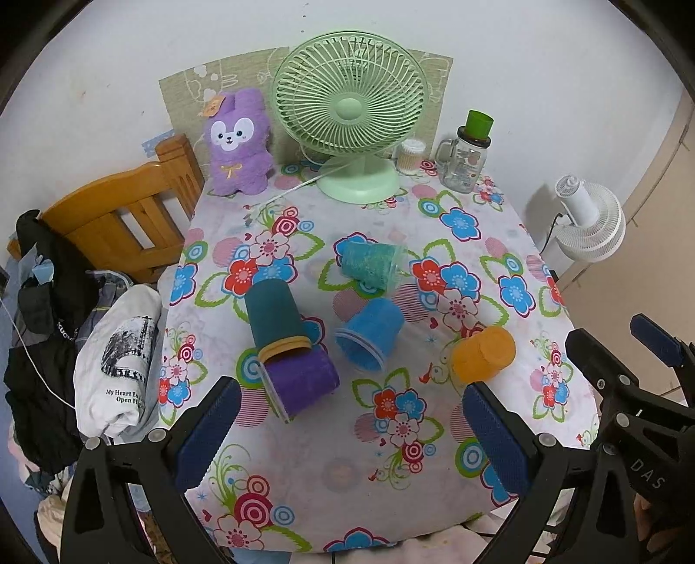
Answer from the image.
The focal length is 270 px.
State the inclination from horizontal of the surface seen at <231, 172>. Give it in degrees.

79

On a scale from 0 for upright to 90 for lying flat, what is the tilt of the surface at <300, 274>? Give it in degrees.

90

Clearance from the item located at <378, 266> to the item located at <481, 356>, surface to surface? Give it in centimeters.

11.1

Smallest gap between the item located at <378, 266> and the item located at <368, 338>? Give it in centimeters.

2.2

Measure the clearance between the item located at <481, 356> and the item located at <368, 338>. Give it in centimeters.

7.8

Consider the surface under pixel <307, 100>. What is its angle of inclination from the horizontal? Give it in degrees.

85

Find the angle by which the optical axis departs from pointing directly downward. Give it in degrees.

33

